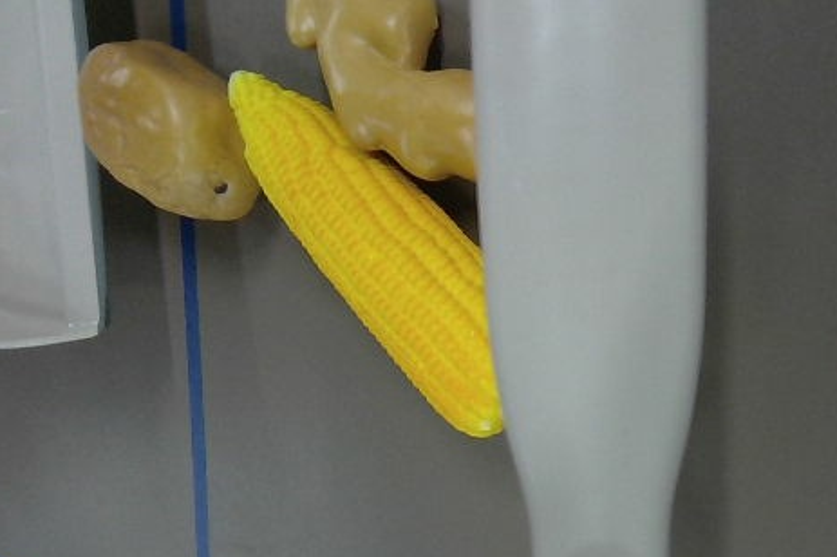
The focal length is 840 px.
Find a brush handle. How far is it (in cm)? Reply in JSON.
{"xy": [590, 55], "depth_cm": 10.5}
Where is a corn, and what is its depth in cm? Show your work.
Location: (384, 245)
Edges: (331, 281), (429, 201)
Size in pixels = sqrt((429 - 331)^2 + (281 - 201)^2) = 127 px
Real size ≈ 4.6 cm
Distance from the camera = focal length * real size / size in pixels = 840 * 4.6 / 127 = 30.4 cm
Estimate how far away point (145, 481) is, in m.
0.46
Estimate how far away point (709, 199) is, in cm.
27.3
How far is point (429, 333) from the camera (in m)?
0.28
